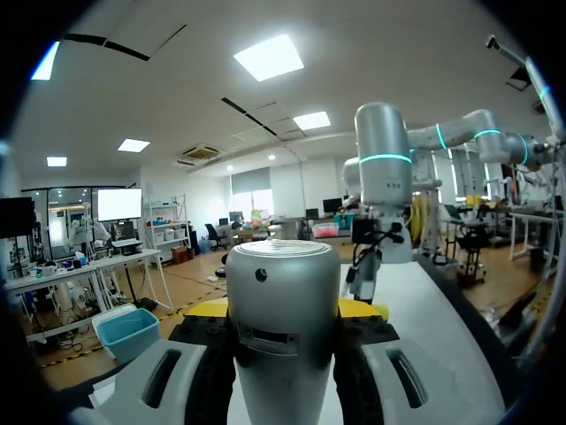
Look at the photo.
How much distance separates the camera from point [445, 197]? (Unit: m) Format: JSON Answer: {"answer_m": 3.926}
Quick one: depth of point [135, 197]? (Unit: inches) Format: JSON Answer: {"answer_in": 66.2}
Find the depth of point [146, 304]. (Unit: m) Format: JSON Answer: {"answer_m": 1.640}
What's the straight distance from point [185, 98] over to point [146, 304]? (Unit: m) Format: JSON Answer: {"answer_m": 2.678}
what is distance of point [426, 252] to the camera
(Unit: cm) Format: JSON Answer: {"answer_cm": 186.9}
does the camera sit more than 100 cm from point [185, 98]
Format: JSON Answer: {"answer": true}
